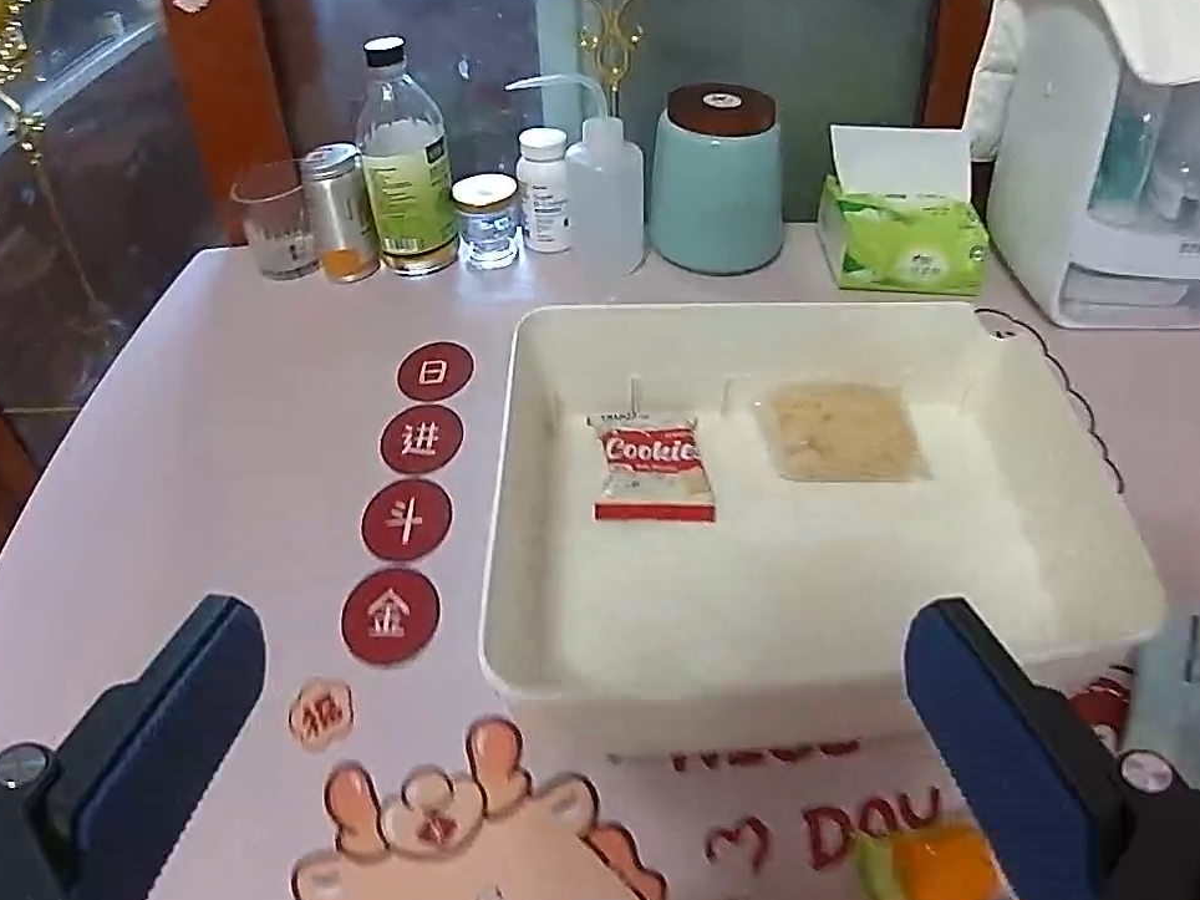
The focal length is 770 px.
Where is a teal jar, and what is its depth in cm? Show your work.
Position in the image: (716, 159)
Opposite edges: (652, 179), (781, 179)
Span in pixels = 781 - 652 = 129 px
Actual span ≈ 10.2 cm
Distance from the camera = focal length × actual span / span in pixels = 770 × 10.2 / 129 = 60.9 cm
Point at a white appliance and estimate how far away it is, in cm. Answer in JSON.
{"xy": [1138, 108], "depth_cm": 42.3}
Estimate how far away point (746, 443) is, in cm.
47.8
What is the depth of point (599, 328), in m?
0.46
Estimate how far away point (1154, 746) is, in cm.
27.4
